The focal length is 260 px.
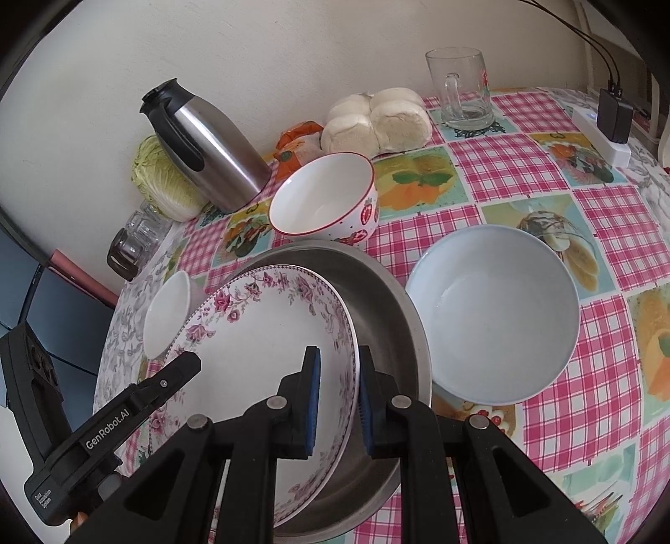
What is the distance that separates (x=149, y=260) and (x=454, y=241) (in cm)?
65.7

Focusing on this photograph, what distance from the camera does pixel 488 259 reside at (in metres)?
0.15

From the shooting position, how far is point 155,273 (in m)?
0.49

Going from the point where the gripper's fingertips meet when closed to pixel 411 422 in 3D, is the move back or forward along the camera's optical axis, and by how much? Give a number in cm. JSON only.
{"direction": "back", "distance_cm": 6.3}

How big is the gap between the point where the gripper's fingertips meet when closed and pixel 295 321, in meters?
0.05

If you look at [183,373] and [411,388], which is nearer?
[411,388]

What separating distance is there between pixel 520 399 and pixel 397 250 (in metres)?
0.17

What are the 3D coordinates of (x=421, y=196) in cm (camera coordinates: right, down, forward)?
(9.4, -9.8, 25.4)

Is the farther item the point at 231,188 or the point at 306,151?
the point at 231,188

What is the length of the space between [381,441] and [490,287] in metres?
0.14

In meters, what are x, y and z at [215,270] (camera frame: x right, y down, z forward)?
(-0.179, -0.027, 0.358)

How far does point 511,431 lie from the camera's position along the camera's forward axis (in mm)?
125

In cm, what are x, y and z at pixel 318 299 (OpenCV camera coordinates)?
(-0.9, 0.7, 15.4)

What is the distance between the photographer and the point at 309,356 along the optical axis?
4.38 inches

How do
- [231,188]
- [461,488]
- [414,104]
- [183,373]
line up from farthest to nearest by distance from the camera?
[231,188]
[414,104]
[183,373]
[461,488]

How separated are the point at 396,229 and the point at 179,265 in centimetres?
40.0

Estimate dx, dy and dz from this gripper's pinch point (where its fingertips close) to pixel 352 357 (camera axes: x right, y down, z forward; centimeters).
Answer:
(0.7, -0.6, -2.1)

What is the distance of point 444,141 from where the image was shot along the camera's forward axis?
0.930ft

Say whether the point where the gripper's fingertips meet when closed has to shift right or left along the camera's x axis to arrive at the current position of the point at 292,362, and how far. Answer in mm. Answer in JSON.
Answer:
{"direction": "left", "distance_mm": 29}

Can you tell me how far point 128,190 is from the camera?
1.895 feet

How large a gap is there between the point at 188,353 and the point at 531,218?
12.54 inches

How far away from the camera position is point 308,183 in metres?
0.28

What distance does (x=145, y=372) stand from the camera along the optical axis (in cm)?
33.8

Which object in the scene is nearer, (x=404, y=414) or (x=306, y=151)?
(x=404, y=414)

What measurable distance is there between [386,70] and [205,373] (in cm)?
54.8

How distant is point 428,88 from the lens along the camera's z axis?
0.36 meters

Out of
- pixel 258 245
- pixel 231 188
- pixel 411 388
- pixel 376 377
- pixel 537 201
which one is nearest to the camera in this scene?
pixel 376 377
